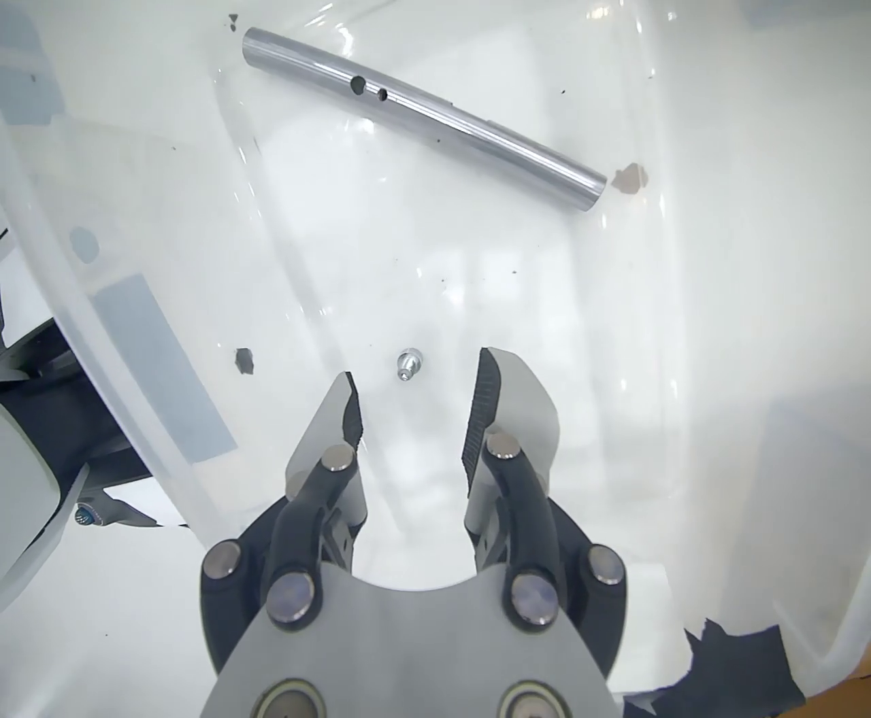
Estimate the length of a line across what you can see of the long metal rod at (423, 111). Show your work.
True size ≈ 1.4 cm
Opposite edges: (416, 130), (431, 95)
Size in pixels = √((431 − 416)² + (130 − 95)²) = 38 px
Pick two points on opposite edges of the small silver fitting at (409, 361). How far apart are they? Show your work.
True size ≈ 1.9 cm
Opposite edges: (403, 381), (414, 348)
Size in pixels = √((414 − 403)² + (381 − 348)²) = 35 px
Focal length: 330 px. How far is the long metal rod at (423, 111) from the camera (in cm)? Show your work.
Distance from the camera = focal length × true size / size in pixels = 330 × 1.4 / 38 = 12.2 cm
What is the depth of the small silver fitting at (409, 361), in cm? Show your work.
Distance from the camera = focal length × true size / size in pixels = 330 × 1.9 / 35 = 17.9 cm
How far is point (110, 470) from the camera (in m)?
0.54
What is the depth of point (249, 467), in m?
0.21
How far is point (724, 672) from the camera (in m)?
0.11
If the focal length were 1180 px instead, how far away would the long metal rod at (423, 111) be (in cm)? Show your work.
Distance from the camera = focal length × true size / size in pixels = 1180 × 1.4 / 38 = 43.5 cm
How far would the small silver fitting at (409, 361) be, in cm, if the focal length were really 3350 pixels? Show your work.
Distance from the camera = focal length × true size / size in pixels = 3350 × 1.9 / 35 = 181.9 cm
